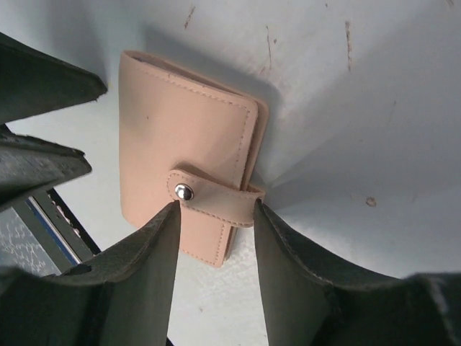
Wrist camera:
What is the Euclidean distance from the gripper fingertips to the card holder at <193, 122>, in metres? 0.042 metres
